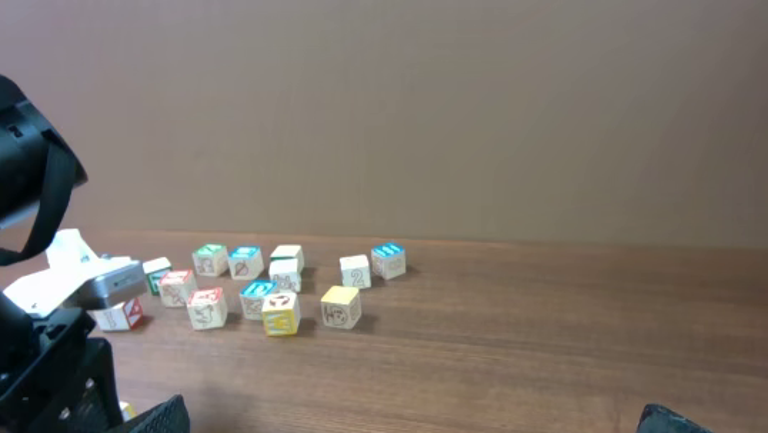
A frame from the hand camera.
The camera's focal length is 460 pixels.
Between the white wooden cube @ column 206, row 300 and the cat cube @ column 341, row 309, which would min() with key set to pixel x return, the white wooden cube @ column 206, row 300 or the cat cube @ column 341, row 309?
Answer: the white wooden cube
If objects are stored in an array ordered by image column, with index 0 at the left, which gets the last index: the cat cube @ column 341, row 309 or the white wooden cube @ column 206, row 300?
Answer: the cat cube
